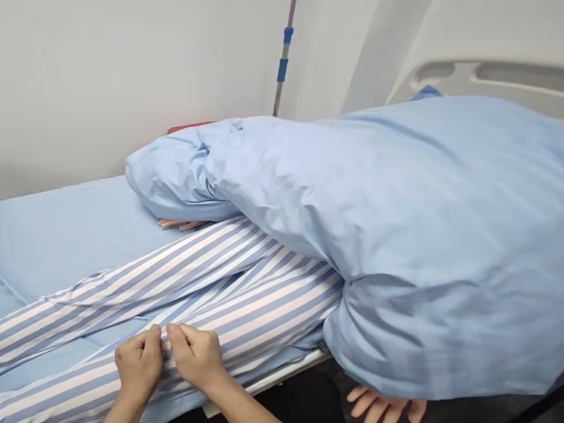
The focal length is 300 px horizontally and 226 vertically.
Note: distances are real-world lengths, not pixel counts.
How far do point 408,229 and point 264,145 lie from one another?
305 mm

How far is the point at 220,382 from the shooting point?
32.7 centimetres

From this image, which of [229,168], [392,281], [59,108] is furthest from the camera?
[59,108]

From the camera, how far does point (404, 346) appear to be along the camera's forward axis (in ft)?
1.325

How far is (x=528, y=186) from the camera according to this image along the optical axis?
19.04 inches

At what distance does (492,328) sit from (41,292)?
77.7 cm

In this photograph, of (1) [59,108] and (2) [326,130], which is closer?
(2) [326,130]

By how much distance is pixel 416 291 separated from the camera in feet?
1.271

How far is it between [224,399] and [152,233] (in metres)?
0.590

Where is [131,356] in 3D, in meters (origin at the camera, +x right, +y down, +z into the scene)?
(-0.193, 0.246, 0.333)

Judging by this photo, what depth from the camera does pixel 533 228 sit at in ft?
1.406

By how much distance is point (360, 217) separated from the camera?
1.404 feet

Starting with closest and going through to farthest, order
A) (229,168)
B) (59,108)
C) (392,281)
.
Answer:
(392,281)
(229,168)
(59,108)

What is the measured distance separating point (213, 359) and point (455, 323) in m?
0.293

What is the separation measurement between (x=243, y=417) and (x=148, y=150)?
2.296 ft

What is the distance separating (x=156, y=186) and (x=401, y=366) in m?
0.627

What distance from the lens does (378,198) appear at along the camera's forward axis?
0.438m

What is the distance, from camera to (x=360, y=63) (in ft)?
4.560

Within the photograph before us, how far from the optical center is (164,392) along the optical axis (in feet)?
1.313

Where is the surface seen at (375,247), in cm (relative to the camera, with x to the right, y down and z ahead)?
(11.3, 6.2, 40.8)

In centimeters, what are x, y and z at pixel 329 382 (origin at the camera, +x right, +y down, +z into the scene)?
(9.7, 47.7, 62.1)

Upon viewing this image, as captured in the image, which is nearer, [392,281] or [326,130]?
[392,281]

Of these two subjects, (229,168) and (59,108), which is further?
(59,108)
